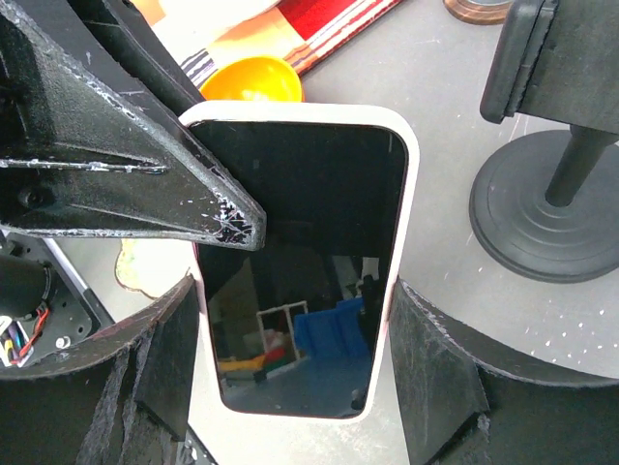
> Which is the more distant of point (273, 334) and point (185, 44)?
That's point (185, 44).
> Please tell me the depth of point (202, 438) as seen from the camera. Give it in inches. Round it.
12 in or so.
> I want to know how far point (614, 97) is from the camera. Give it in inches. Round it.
Looks like 4 in.
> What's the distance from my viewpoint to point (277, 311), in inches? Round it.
The depth is 6 in.
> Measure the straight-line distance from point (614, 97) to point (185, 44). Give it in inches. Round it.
That's roughly 18 in.
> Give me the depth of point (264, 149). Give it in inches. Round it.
It's 4 in away.
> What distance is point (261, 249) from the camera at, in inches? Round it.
It's 5 in away.
